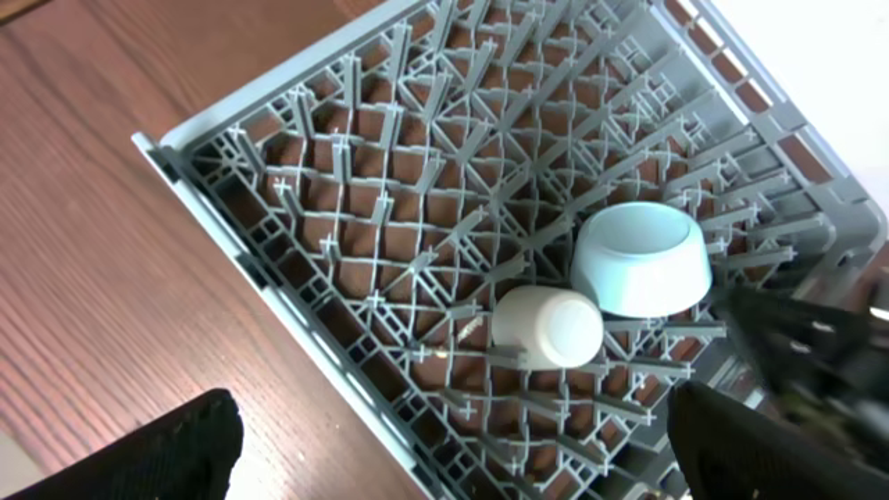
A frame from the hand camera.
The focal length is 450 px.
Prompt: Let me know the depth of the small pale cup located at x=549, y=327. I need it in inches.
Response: I'd estimate 13.3 in.

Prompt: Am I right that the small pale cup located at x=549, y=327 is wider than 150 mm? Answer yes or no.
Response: No

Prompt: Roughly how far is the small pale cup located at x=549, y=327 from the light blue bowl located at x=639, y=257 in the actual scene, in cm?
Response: About 9.0 cm.

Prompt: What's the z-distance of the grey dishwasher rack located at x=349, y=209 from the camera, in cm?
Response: I'd say 42.5 cm.

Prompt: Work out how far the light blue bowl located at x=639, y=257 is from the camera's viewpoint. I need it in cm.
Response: I'd estimate 34.9 cm.

